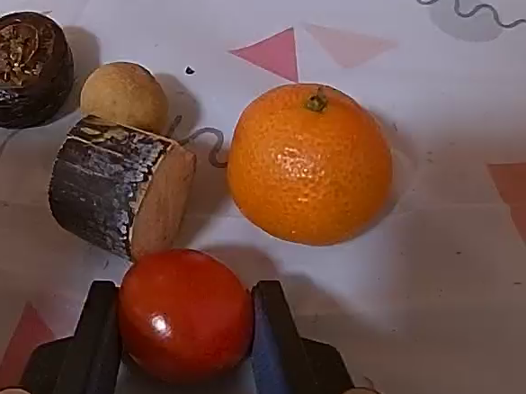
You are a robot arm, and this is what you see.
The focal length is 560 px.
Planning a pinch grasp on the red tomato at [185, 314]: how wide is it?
Edge to edge, the red tomato at [185, 314] spans 27 mm.
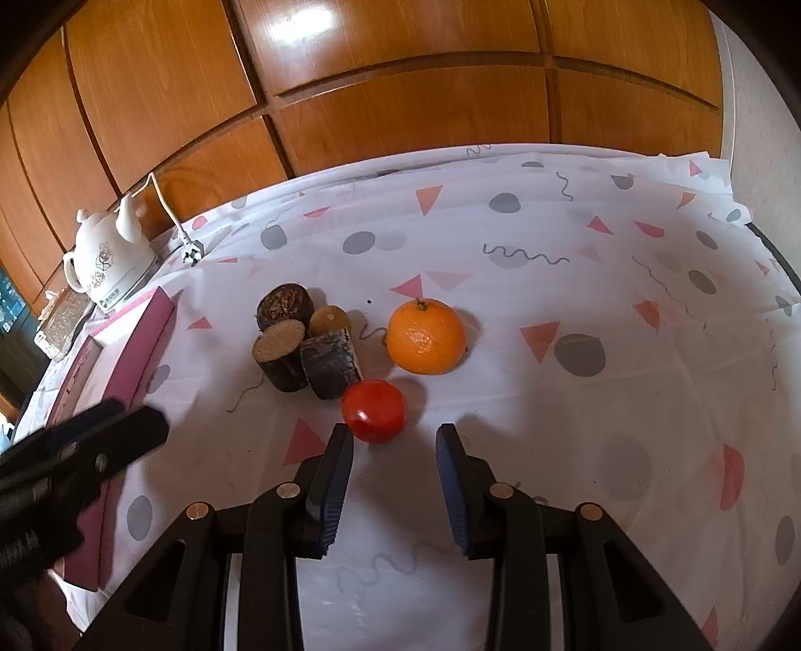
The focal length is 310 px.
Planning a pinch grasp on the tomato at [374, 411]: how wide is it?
Edge to edge, the tomato at [374, 411] spans 29 mm.
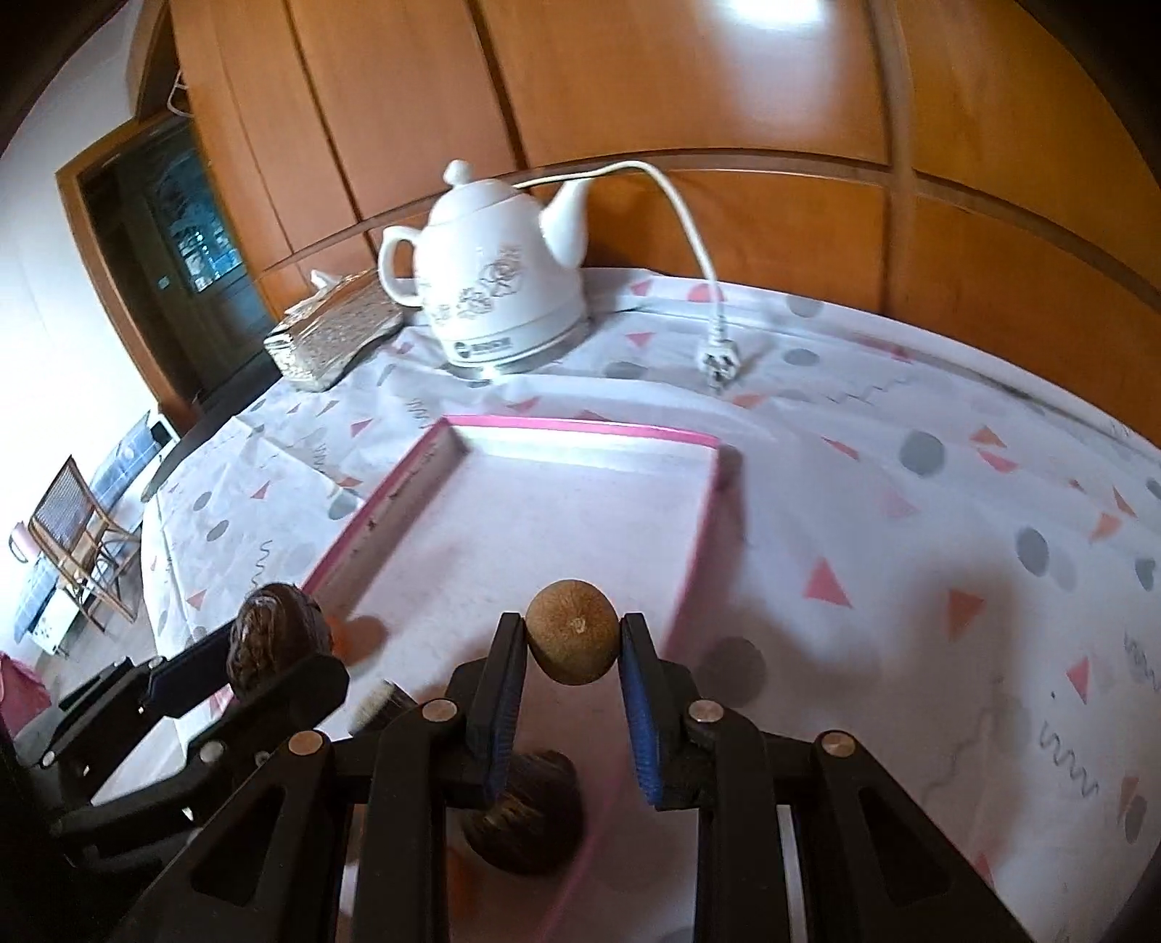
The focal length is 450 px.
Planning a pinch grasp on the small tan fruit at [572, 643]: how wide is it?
Edge to edge, the small tan fruit at [572, 643] spans 24 mm.
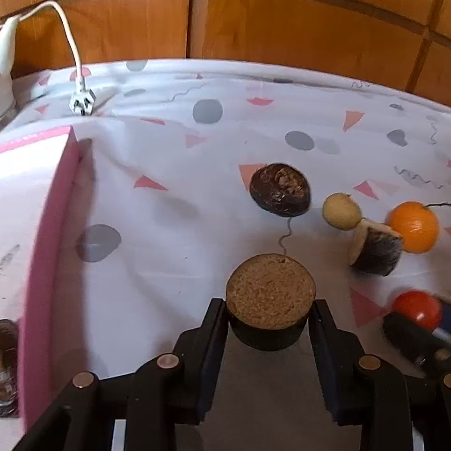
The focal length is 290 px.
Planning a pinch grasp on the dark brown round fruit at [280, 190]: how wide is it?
Edge to edge, the dark brown round fruit at [280, 190] spans 45 mm.
